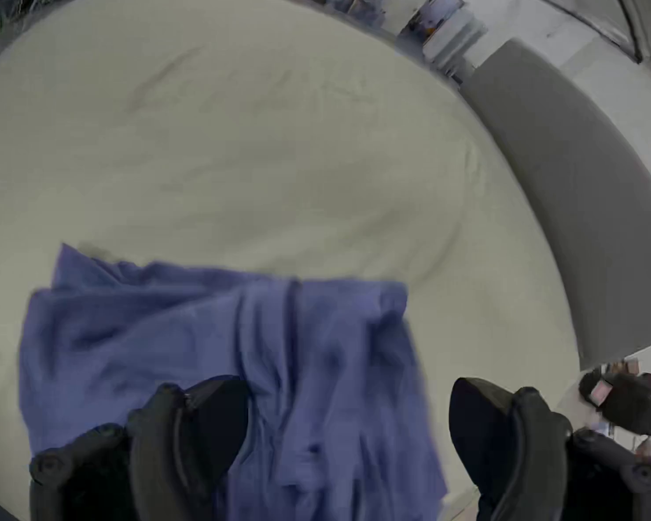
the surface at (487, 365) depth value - 26 cm
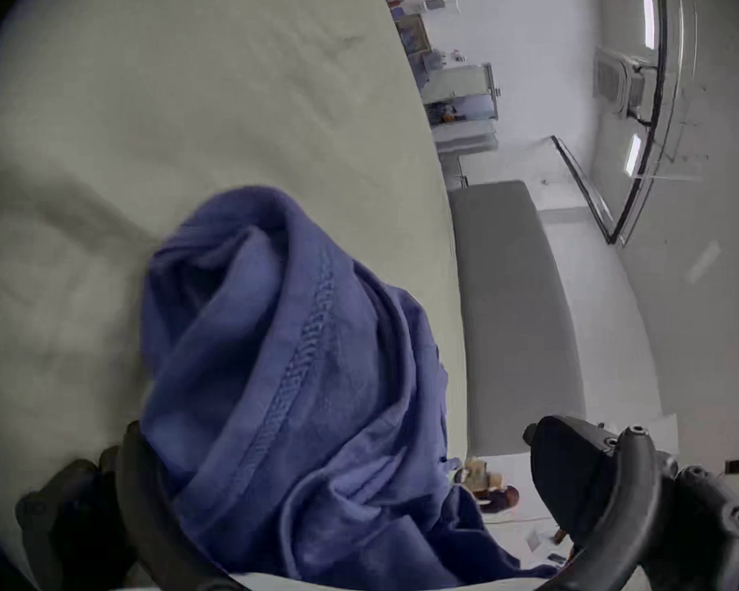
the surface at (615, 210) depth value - 534 cm
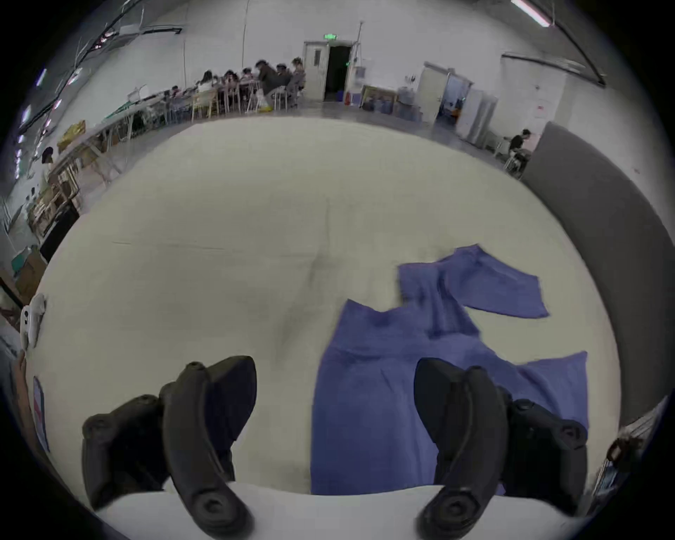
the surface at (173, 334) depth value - 15 cm
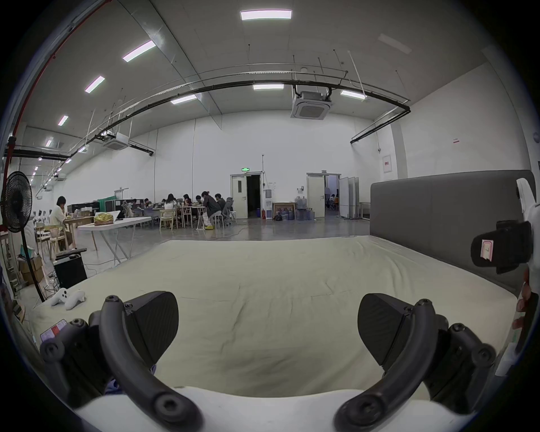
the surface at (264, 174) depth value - 726 cm
